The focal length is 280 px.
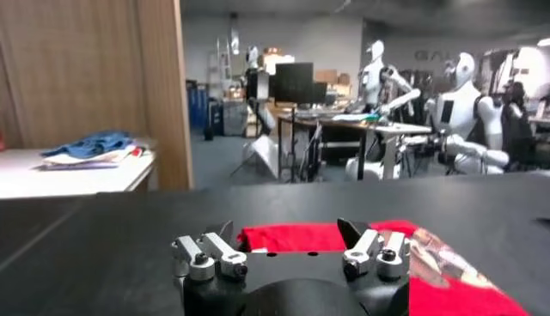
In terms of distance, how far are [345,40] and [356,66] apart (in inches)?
26.00

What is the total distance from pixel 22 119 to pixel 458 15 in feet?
25.966

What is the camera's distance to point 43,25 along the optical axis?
43.76 inches

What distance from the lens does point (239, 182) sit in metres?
3.169

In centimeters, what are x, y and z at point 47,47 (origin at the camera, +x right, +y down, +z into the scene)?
(-92.3, -45.0, 113.4)

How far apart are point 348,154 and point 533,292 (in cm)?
386.4

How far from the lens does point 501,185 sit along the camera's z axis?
0.682m

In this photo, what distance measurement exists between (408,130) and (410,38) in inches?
239.96

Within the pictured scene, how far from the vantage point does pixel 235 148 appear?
492.8 centimetres

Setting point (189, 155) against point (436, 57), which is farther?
point (436, 57)

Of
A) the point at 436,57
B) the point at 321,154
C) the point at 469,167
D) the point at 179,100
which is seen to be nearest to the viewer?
the point at 179,100

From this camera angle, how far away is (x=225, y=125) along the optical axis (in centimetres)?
623.3

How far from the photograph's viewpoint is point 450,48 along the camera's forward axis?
647.6cm

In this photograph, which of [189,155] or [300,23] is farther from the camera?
[300,23]

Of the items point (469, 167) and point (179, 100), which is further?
point (469, 167)

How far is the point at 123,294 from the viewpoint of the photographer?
0.311 meters

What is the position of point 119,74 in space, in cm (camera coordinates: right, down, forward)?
(-70.3, -38.2, 126.8)

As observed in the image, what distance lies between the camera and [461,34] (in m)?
6.374

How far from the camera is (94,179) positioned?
2.409ft

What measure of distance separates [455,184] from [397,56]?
6.998m

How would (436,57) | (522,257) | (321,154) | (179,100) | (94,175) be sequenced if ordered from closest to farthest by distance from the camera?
(522,257), (94,175), (179,100), (321,154), (436,57)

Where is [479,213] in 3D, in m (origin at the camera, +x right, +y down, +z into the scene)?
(0.390, 0.104, 0.533)

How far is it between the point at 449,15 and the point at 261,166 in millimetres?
5950
